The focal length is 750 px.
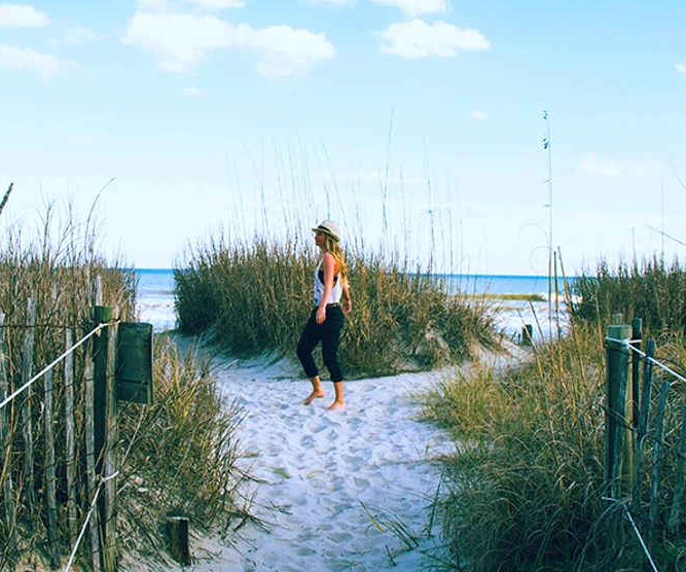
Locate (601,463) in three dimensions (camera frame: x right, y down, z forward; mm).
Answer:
(1044, 719, 3026)

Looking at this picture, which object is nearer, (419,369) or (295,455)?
(295,455)

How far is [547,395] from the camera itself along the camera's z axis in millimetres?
3570

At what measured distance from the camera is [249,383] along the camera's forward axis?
7.47m

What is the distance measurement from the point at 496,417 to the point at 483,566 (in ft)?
5.42

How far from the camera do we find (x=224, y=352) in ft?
29.2

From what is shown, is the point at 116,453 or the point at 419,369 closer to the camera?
the point at 116,453

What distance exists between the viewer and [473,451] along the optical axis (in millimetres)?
3885

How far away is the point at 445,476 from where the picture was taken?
4407 mm

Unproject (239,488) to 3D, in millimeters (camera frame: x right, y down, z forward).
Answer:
(-602, 1172, 4278)

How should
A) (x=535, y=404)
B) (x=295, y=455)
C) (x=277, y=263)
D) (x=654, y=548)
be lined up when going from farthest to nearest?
(x=277, y=263) > (x=295, y=455) > (x=535, y=404) > (x=654, y=548)

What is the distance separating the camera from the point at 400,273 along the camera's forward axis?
8.41 metres

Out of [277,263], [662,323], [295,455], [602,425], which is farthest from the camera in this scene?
[277,263]

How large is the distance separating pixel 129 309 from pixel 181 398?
1992 millimetres

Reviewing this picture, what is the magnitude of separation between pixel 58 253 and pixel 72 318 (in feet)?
3.06

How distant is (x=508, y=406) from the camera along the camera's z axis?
470 cm

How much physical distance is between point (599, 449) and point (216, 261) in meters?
7.67

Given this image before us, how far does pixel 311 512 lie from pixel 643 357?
2173 mm

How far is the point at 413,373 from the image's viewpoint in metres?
7.59

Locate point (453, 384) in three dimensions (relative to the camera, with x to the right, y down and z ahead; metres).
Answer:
(0.87, 0.78, 5.92)

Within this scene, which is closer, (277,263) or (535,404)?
(535,404)

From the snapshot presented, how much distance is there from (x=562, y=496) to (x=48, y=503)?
1.95m

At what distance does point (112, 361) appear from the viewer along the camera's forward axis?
2.94m
